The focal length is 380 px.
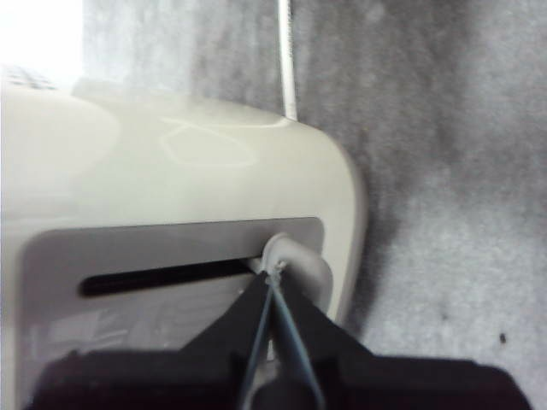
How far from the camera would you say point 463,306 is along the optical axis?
0.155 m

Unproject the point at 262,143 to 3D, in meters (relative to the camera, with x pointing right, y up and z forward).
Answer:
(-0.007, 0.024, 0.153)

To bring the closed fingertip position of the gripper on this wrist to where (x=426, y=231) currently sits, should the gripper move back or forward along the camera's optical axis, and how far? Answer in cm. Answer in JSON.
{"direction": "forward", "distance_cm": 3.3}

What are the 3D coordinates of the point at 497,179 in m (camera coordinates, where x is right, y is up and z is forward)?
(0.081, 0.009, 0.145)

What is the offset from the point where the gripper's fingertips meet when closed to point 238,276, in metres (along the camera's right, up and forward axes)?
(-0.015, -0.001, 0.006)

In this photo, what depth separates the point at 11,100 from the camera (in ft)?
0.370

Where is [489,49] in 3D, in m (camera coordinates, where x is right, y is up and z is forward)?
(0.079, 0.058, 0.146)

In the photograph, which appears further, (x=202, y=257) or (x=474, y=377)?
(x=202, y=257)

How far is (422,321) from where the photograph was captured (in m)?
0.169

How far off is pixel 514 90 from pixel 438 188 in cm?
4.5

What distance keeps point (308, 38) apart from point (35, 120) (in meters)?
0.156

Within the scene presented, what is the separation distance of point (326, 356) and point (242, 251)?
66 mm

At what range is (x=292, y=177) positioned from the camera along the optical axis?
15.2 centimetres

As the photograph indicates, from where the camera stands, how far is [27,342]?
104 millimetres

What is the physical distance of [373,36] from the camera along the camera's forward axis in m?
0.186

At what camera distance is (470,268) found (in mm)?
153

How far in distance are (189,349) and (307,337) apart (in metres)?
0.026

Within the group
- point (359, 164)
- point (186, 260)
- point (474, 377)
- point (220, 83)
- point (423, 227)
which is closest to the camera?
point (474, 377)

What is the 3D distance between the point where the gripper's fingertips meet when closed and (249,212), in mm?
25

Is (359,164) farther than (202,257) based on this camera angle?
Yes

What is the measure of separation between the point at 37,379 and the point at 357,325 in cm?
14.0

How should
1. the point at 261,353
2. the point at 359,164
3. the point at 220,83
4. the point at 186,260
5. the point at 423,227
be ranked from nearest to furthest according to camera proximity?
the point at 261,353 < the point at 186,260 < the point at 423,227 < the point at 359,164 < the point at 220,83

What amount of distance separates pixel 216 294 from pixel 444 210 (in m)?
0.098

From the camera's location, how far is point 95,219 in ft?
0.351

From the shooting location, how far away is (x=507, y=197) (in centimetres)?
14.2

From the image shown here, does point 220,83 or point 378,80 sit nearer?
point 378,80

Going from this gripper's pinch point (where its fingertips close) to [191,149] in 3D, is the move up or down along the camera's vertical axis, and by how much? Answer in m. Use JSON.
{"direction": "up", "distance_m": 0.045}
